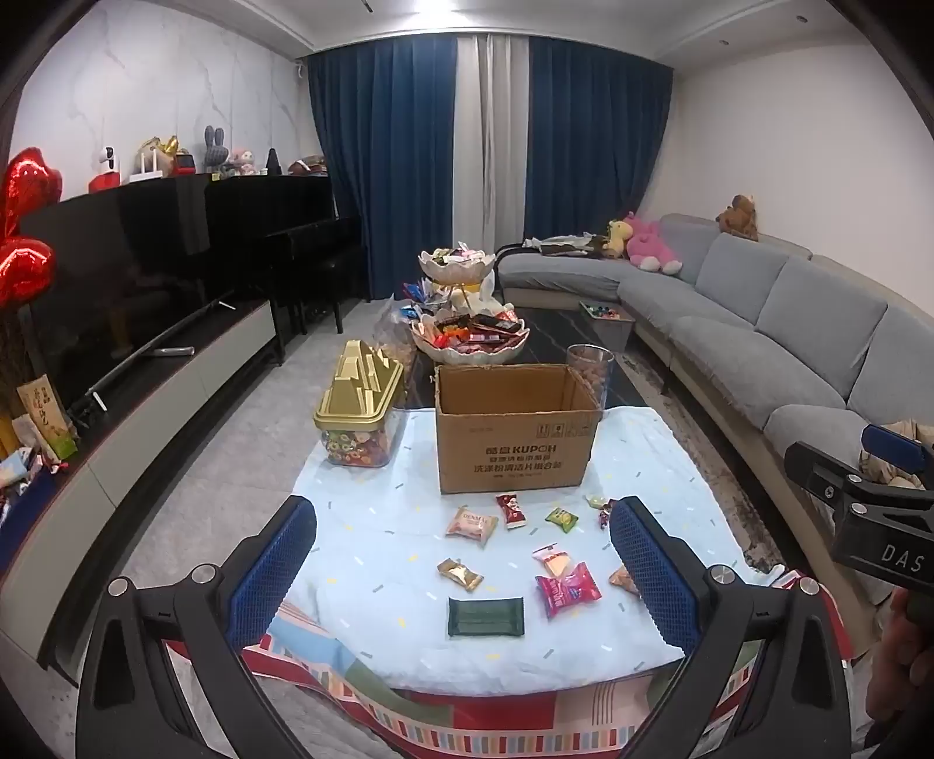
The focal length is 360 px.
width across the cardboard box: 22.8 cm.
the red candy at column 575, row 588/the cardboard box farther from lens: The cardboard box.
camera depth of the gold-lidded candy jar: 55.3 cm.
